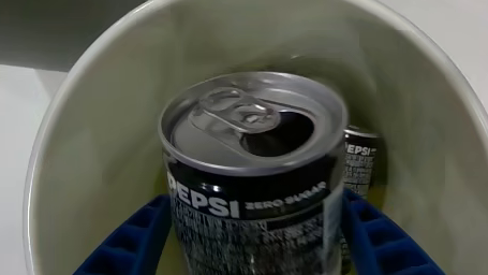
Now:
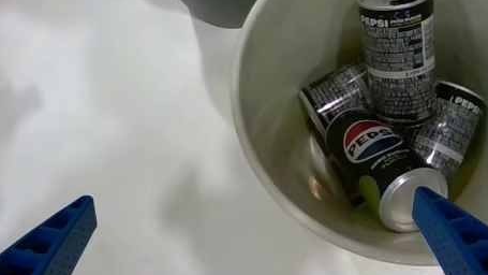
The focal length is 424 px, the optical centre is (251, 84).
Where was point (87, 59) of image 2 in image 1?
out of view
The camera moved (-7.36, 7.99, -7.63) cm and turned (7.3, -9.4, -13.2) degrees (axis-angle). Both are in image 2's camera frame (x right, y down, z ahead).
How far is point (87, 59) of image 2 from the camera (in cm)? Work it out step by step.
Same point in image 1: out of view, so can't triangulate
Depth ≈ 57.2 cm
